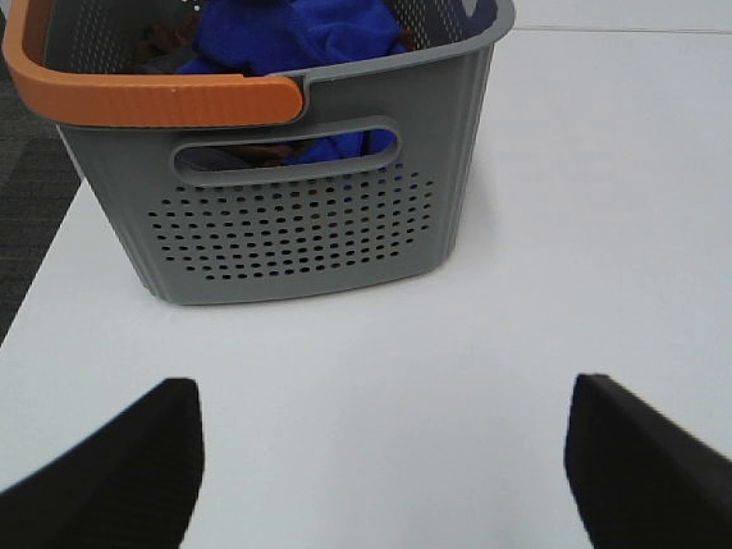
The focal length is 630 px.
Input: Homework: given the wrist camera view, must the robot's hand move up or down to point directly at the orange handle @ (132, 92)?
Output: Up
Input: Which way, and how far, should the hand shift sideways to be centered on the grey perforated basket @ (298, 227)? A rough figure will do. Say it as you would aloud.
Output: Five centimetres to the left
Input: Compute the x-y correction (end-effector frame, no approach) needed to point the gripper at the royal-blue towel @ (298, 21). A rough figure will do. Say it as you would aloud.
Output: Six centimetres to the left, seven centimetres up
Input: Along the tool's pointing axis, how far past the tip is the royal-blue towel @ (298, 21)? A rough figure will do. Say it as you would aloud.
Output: Forty centimetres
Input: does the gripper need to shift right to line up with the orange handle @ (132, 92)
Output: No
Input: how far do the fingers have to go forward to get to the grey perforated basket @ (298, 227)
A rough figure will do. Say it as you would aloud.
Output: Twenty-seven centimetres
